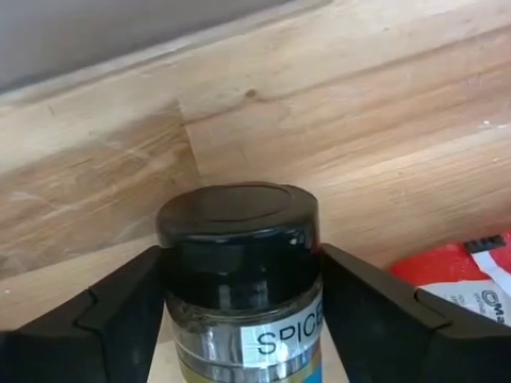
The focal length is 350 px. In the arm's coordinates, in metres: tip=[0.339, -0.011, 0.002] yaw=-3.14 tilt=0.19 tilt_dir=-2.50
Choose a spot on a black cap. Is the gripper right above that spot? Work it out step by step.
Black cap: at (237, 229)
Going straight down, the gripper lands at: (244, 255)
Offset right in the image ≈ -0.007 m
Offset up in the image ≈ 0.017 m
Image right, in the arm's axes = (cos(yaw), sin(yaw)) = (cos(-3.14), sin(-3.14)) = (-1.000, -0.002)
Image up, in the arm's axes = (-sin(yaw), cos(yaw)) = (0.002, -1.000)
Move = offset right * image right + offset up * image up = -0.007 * (-1.000, -0.002) + 0.017 * (0.002, -1.000) = (0.007, -0.017) m
Goal = tip + move = (0.339, -0.011) + (0.007, -0.017) = (0.346, -0.028) m
Distance to move = sqrt(0.007^2 + (-0.017)^2) = 0.018 m
Lined up (within 0.02 m)? 0.018 < 0.02, so yes
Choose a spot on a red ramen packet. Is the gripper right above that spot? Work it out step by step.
Red ramen packet: at (489, 275)
Going straight down, the gripper lands at: (244, 255)
Offset right in the image ≈ 0.084 m
Offset up in the image ≈ -0.010 m
Image right, in the arm's axes = (cos(yaw), sin(yaw)) = (cos(-3.14), sin(-3.14)) = (-1.000, -0.002)
Image up, in the arm's axes = (-sin(yaw), cos(yaw)) = (0.002, -1.000)
Move = offset right * image right + offset up * image up = 0.084 * (-1.000, -0.002) + (-0.010) * (0.002, -1.000) = (-0.084, 0.010) m
Goal = tip + move = (0.339, -0.011) + (-0.084, 0.010) = (0.255, -0.001) m
Distance to move = sqrt((-0.084)^2 + 0.010^2) = 0.085 m
Lined up (within 0.02 m)? 0.085 >= 0.02, so no
